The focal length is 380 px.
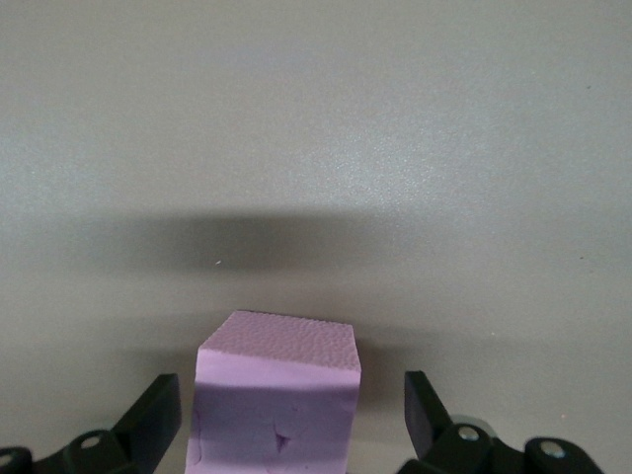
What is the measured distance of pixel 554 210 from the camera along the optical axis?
0.604ft

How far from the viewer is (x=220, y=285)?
0.19 metres

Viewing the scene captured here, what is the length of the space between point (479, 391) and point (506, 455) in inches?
3.89

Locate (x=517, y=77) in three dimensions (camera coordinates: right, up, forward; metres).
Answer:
(0.094, 0.076, 0.179)

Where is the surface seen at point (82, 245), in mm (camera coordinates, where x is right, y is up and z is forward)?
(-120, -3, 192)

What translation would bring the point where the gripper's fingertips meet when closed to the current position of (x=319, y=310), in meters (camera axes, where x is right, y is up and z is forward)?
(0.011, 0.024, 0.029)

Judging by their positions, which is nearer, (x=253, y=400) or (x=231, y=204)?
(x=253, y=400)

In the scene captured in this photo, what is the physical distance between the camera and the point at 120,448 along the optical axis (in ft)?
0.33

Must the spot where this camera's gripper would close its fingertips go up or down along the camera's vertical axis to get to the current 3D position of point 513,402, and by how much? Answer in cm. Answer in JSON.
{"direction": "down", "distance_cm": 2.4}

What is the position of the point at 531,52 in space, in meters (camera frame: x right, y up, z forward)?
(0.100, 0.087, 0.178)

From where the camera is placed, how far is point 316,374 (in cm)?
13.7

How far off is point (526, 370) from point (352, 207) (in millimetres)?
121

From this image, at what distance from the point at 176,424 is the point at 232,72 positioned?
15.6cm

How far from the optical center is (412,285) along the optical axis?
0.19m

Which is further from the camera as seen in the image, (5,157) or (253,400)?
(5,157)

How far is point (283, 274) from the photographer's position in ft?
0.63

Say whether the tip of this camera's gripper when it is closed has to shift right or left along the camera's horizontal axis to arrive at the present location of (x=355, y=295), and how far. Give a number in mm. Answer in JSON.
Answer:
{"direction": "right", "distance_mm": 30}

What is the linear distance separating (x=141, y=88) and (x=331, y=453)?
7.20 inches

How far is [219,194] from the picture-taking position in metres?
0.19

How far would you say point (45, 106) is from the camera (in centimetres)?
18.6

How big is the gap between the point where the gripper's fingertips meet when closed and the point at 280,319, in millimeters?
32

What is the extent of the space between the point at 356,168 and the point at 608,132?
0.396 ft

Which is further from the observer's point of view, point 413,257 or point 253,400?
point 413,257

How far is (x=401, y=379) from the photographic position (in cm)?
19.4

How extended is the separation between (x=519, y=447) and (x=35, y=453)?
0.835ft
